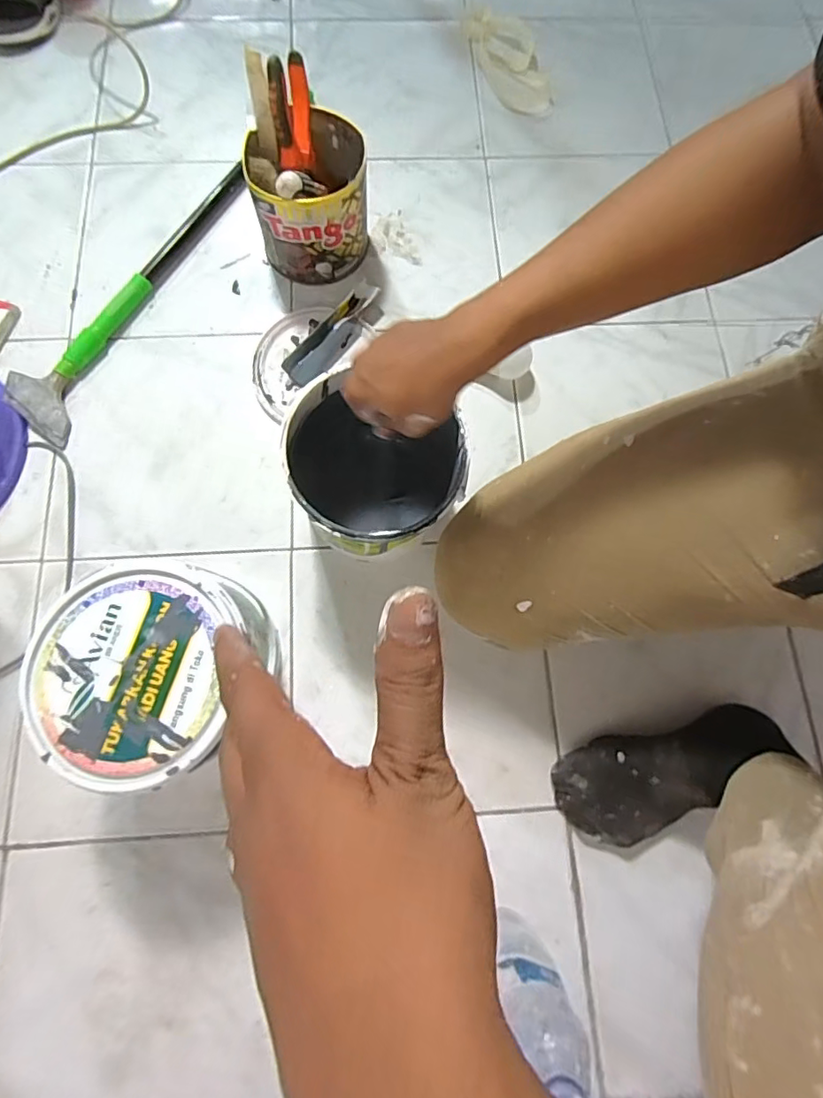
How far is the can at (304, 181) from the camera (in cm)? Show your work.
Endpoints: (297, 52), (301, 285)
Real span ≈ 30.4 cm
Apparent span = √((301 - 297)² + (285 - 52)²) = 233 px
Focal length ≈ 550 px
Distance = focal length · real span / apparent span = 550 · 30.4 / 233 = 71.8 cm
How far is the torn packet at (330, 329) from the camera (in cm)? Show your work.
Endpoints: (379, 289), (289, 381)
Real span ≈ 17.5 cm
Apparent span = √((379 - 289)² + (381 - 289)²) = 129 px
Distance = focal length · real span / apparent span = 550 · 17.5 / 129 = 74.6 cm
